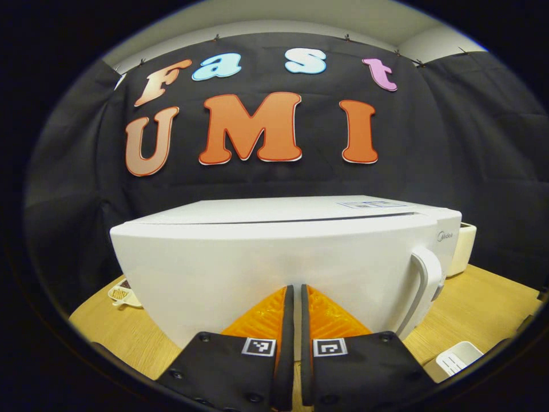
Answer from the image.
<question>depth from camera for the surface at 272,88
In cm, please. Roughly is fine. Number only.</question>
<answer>60</answer>
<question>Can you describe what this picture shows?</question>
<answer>A gripper with two orange-sided fingers is in front of a white appliance with a handle on a wooden table, with colourful letters reading "Fast UMI" on a black curtain behind it.</answer>
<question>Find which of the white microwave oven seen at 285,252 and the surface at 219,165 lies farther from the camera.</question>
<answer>surface at 219,165</answer>
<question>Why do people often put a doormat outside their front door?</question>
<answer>They put it there so people can wipe dirt and water off their shoes before coming inside.</answer>
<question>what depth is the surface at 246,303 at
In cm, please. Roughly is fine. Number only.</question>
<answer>13</answer>
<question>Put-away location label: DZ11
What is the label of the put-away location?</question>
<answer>The put-away location is labelled DZ11.</answer>
